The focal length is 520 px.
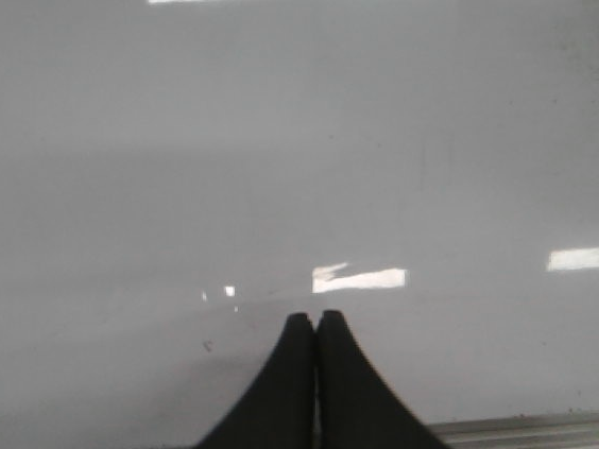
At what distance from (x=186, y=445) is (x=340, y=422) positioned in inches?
4.04

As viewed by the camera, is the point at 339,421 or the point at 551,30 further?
the point at 551,30

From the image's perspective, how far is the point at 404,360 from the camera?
16.3 cm

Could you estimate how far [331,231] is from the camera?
6.32 inches

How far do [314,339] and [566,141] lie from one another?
11.5cm

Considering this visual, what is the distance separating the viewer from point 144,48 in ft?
0.51

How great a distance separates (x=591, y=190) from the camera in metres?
0.17

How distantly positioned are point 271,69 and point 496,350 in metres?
0.11

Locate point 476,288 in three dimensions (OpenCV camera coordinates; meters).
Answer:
(0.056, 0.020, 0.164)

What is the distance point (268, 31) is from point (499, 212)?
0.09 meters

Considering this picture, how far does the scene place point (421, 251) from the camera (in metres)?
0.16

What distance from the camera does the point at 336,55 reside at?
6.25 inches

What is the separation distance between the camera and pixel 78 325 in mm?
158

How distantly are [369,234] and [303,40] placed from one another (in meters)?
0.06

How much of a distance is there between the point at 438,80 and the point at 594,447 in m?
0.12

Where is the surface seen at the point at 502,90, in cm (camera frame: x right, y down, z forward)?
(6.4, -4.2, 16.2)

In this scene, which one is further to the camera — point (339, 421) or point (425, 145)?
point (425, 145)

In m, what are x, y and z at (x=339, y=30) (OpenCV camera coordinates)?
(0.012, -0.060, 0.158)

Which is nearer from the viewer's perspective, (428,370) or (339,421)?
(339,421)

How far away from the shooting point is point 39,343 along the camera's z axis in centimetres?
15.7

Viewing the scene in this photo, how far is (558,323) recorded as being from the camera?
0.542ft
